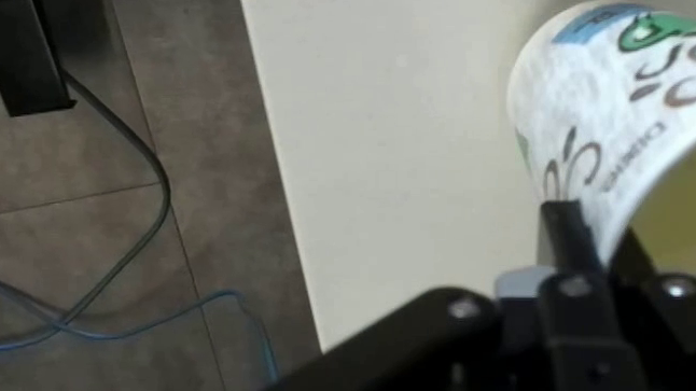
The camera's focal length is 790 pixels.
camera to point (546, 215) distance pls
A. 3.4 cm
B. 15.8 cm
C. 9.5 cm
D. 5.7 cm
B
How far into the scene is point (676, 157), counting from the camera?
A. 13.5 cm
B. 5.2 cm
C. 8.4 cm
A
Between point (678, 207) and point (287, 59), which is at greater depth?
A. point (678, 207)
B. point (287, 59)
B
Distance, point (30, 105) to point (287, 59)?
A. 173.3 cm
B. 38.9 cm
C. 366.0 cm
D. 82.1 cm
D
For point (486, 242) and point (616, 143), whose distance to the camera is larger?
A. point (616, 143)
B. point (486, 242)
B
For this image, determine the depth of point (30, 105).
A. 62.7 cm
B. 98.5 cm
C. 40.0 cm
B
